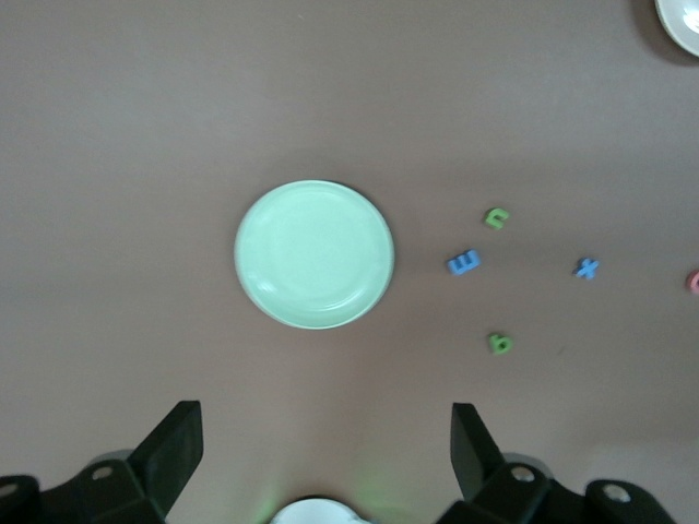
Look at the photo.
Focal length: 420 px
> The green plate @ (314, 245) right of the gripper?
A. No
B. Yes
A.
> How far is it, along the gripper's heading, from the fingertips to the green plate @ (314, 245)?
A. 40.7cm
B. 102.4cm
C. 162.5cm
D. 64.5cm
A.
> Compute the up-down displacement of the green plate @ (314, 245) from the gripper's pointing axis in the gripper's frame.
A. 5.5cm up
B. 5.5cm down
A.
